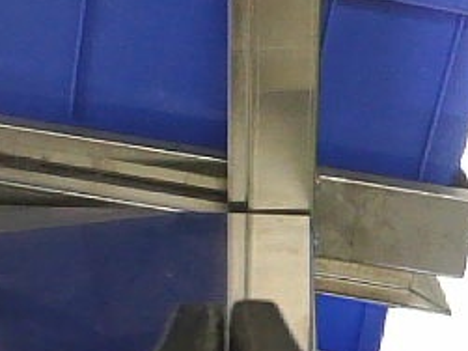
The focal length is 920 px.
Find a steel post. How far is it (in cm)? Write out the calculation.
Location: (278, 2)
Endpoints: (229, 42), (319, 42)
Apparent span = 319 - 229 = 90 px
Actual span ≈ 6.4 cm
Depth = focal length * actual span / apparent span = 920 * 6.4 / 90 = 65.4 cm
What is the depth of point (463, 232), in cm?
74.0
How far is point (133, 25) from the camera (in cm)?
74.1
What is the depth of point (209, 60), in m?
0.742
